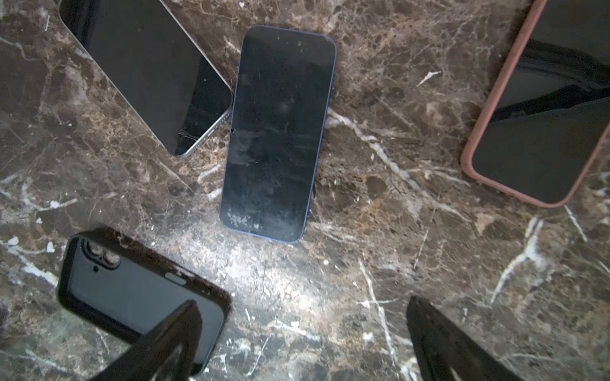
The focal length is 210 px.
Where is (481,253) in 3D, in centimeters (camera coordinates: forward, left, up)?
(16.4, -13.6, -4.6)

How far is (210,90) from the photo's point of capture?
6.48 inches

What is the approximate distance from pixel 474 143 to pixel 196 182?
214 millimetres

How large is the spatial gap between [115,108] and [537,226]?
34.7 centimetres

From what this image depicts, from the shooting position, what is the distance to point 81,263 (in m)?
0.194

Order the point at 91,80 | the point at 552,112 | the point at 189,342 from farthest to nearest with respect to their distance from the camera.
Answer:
the point at 91,80
the point at 552,112
the point at 189,342

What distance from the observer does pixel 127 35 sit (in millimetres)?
165

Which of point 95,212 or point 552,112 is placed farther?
point 95,212

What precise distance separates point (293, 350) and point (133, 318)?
0.149 m

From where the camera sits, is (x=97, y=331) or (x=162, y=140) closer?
(x=162, y=140)

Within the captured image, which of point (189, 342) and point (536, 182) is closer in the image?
point (189, 342)

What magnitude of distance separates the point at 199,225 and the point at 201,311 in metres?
0.071

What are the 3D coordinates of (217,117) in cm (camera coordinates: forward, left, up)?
(16.6, 6.8, 5.2)

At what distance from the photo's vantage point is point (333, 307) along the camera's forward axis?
17.8 centimetres

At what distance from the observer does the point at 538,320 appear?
0.164m

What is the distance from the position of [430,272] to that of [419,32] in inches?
6.66

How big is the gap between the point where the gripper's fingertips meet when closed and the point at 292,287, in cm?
9.0

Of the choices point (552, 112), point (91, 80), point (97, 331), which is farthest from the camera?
point (97, 331)

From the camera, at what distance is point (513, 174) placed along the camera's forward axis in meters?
0.149

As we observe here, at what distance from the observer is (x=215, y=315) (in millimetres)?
186

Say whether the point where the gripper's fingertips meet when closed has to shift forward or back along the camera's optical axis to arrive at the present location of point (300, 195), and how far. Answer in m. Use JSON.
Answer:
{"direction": "forward", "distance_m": 0.070}

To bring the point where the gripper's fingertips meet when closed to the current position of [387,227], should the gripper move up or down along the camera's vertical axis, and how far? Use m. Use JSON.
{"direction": "up", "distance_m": 0.022}

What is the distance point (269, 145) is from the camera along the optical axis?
163 mm

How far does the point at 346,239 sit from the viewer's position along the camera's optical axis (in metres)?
0.172

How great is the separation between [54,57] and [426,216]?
33.2 centimetres

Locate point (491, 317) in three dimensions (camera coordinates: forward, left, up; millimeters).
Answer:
(167, -146, -95)

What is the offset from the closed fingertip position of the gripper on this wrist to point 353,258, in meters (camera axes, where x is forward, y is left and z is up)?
(0.078, -0.040, -0.002)
